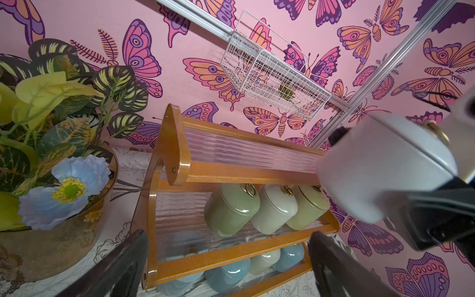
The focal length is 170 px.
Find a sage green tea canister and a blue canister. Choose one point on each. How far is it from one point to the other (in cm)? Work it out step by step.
Sage green tea canister: at (233, 203), depth ≈ 24.5 cm
Blue canister: at (223, 277), depth ≈ 31.0 cm
Difference across the image ≈ 15.2 cm
Depth difference = 31.0 - 24.5 = 6.5 cm
Straight-line distance = √(difference across the image² + depth difference²) = √(15.2² + 6.5²) = 16.5 cm
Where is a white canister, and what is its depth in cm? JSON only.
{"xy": [279, 206], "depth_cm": 29.0}
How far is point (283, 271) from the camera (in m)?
0.445
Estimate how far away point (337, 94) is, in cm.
72.8
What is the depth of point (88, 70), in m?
0.286
